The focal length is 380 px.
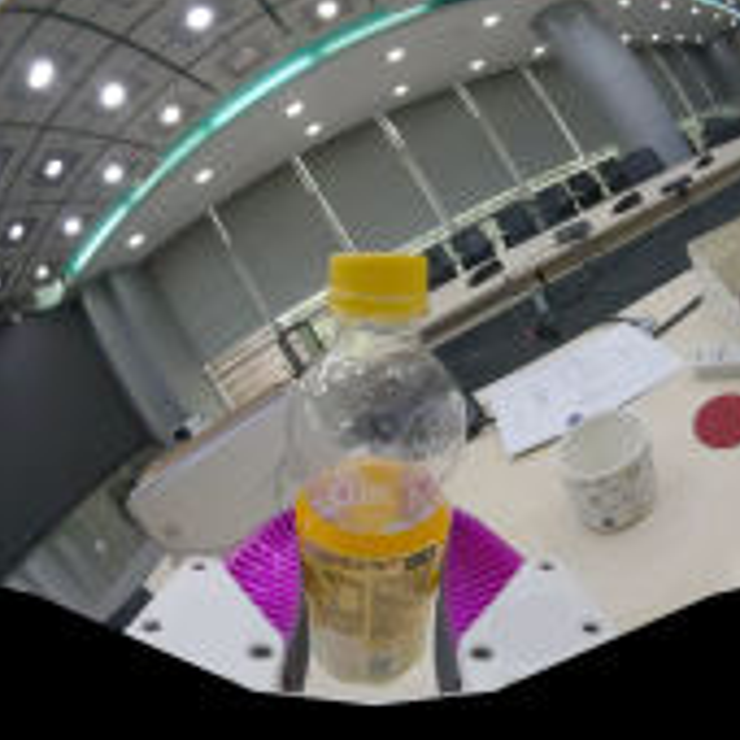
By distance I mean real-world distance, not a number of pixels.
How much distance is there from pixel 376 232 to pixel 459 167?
5.173 feet

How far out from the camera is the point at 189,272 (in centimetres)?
497.1

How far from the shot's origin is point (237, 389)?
541.1 cm

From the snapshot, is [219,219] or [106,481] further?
[219,219]

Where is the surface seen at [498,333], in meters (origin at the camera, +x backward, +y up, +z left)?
(-2.025, 0.204, -0.713)

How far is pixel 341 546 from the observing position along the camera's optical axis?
104mm

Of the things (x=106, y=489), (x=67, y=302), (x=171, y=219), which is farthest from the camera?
(x=171, y=219)

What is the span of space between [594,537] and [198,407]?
5101 millimetres

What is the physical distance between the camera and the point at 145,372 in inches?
165.68

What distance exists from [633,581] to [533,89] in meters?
6.791

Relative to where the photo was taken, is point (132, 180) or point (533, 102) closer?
point (132, 180)

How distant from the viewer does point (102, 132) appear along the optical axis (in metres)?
1.723

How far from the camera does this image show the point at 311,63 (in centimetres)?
256.8

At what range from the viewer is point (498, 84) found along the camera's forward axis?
4.452 m

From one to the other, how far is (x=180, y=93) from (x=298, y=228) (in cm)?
298.5

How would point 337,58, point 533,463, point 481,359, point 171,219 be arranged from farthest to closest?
1. point 171,219
2. point 337,58
3. point 481,359
4. point 533,463

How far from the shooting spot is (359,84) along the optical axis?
11.023ft

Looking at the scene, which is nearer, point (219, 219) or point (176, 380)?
point (176, 380)

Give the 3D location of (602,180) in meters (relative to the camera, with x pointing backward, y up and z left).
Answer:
(-4.538, 2.928, -3.627)

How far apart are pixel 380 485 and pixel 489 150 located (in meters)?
5.939

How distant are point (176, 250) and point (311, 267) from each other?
2089 millimetres

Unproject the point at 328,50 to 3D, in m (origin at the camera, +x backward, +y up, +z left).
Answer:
(-2.516, 2.913, 0.392)

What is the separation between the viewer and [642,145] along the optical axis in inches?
112.12
